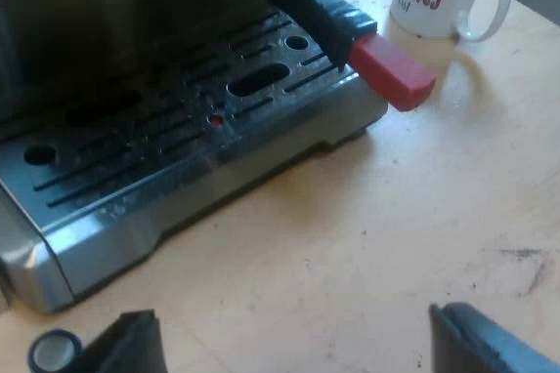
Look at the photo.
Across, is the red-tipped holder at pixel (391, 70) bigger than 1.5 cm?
Yes.
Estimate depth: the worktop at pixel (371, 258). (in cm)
Maybe 42.5 cm.
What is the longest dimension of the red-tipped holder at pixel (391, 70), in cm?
That's around 4.9 cm.
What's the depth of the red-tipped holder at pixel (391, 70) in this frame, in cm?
It's about 31.4 cm away.
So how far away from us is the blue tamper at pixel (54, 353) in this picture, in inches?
10.9 in from the camera.
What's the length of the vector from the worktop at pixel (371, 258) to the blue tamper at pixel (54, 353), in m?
Close to 0.228 m.
